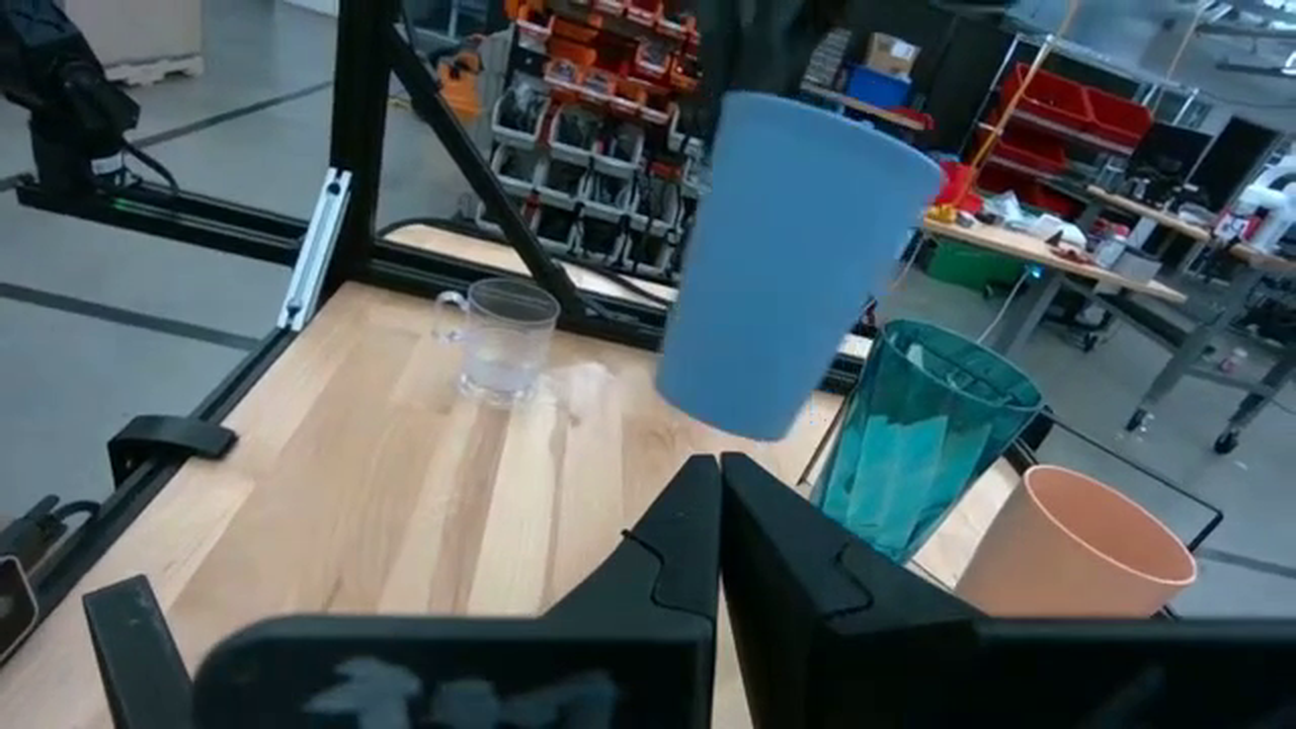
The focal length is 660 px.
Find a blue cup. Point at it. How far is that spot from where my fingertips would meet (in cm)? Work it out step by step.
Where the fingertips would meet: at (714, 479), depth ≈ 10.9 cm
Blue cup: at (790, 266), depth ≈ 21.1 cm
Ahead = object depth - fingertip depth = 21.1 - 10.9 = 10.2 cm
Right of the fingertips ≈ 3.4 cm
Down from the fingertips ≈ -5.1 cm
Distance = √(ahead² + right² + down²) = √(10.2² + 3.4² + (-5.1)²) = 11.9 cm
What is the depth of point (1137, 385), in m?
3.766
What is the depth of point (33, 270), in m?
1.850
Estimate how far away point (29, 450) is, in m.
1.340
